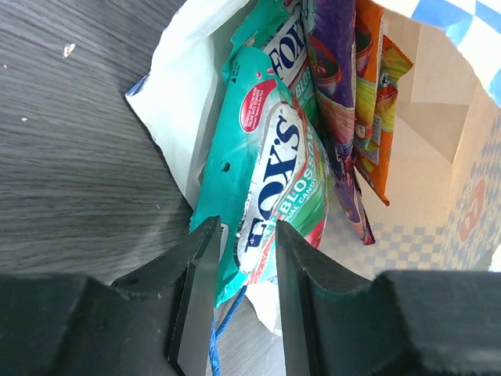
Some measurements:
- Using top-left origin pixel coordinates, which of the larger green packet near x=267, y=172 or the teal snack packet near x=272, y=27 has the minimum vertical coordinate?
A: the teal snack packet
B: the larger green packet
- A
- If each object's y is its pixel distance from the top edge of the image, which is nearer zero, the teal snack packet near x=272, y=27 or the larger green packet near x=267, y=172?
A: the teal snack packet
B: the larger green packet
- A
